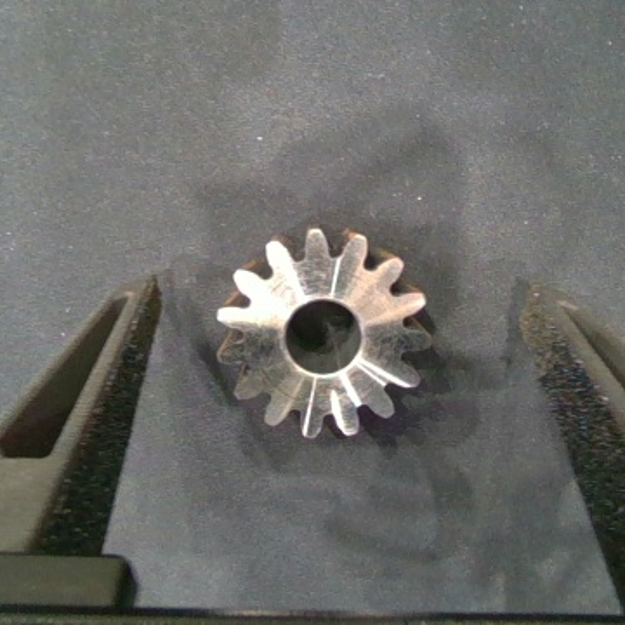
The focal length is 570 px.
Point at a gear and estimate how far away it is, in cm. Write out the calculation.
Location: (325, 328)
Opposite edges: (230, 333), (427, 333)
Apparent size = 427 - 230 = 197 px
Physical size: about 3.9 cm
Distance from the camera = focal length * physical size / apparent size = 570 * 3.9 / 197 = 11.3 cm
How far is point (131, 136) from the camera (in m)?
0.128
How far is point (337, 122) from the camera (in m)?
0.127
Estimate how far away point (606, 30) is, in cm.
12.3
